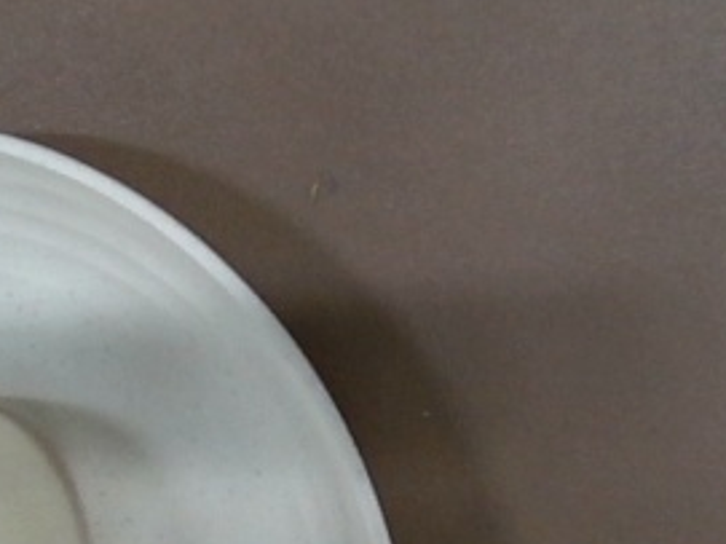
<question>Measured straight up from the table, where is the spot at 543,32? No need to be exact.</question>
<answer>It's 0.00 m up.</answer>
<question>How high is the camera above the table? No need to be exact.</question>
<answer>The camera is at 0.19 m.</answer>
